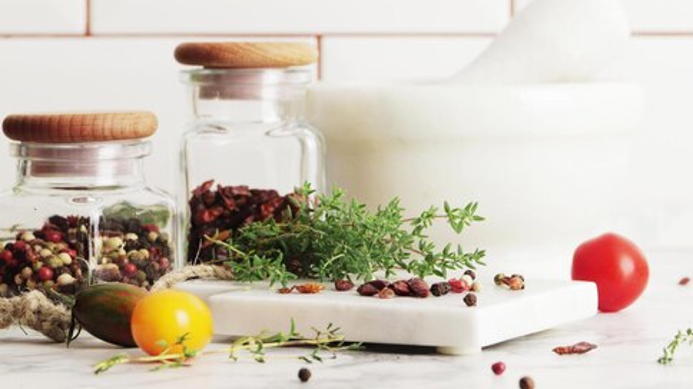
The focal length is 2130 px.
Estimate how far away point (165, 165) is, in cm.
115.3
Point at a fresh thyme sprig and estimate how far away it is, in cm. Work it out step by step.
Position in the image: (345, 240)
Edges: (211, 240), (483, 252)
Size in pixels = sqrt((483 - 211)**2 + (252 - 240)**2) = 272 px
Physical size ~ 11.3 cm
Depth = focal length * physical size / size in pixels = 2130 * 11.3 / 272 = 88.5 cm
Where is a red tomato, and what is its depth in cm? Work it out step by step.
Position in the image: (612, 271)
Edges: (587, 240), (636, 299)
Size in pixels = sqrt((636 - 587)**2 + (299 - 240)**2) = 77 px
Physical size ~ 3.3 cm
Depth = focal length * physical size / size in pixels = 2130 * 3.3 / 77 = 91.3 cm
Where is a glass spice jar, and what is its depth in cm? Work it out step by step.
Position in the image: (244, 138)
Edges: (221, 258), (261, 43)
Size in pixels = sqrt((261 - 221)**2 + (258 - 43)**2) = 219 px
Physical size ~ 9.9 cm
Depth = focal length * physical size / size in pixels = 2130 * 9.9 / 219 = 96.3 cm
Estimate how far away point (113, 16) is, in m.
1.154
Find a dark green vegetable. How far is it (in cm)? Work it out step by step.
Position in the image: (108, 311)
Edges: (75, 296), (129, 321)
Size in pixels = sqrt((129 - 75)**2 + (321 - 296)**2) = 60 px
Physical size ~ 2.3 cm
Depth = focal length * physical size / size in pixels = 2130 * 2.3 / 60 = 81.7 cm
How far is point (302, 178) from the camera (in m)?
0.968
